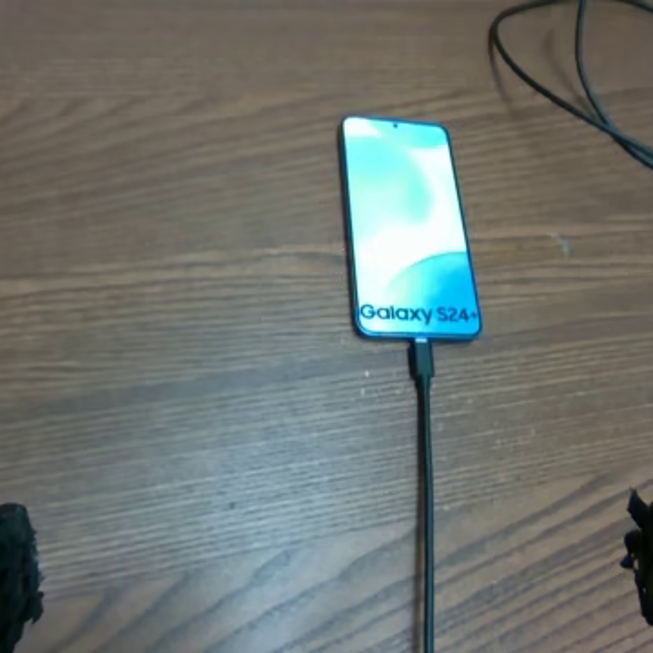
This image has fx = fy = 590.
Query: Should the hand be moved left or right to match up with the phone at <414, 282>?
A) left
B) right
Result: B
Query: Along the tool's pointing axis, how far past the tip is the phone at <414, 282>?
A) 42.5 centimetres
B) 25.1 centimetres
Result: B
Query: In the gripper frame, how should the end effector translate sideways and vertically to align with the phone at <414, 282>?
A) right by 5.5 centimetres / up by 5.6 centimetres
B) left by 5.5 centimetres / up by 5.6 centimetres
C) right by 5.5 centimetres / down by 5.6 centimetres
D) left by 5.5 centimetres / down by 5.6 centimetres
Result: C
